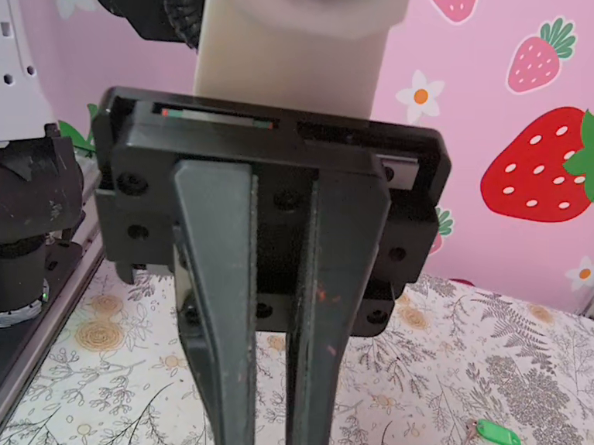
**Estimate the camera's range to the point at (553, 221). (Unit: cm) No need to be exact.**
77

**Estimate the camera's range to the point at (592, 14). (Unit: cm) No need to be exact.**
64

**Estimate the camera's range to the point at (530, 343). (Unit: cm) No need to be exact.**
66

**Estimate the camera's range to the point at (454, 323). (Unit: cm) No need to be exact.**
65

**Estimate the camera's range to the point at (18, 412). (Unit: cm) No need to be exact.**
39

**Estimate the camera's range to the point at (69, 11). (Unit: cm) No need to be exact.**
67

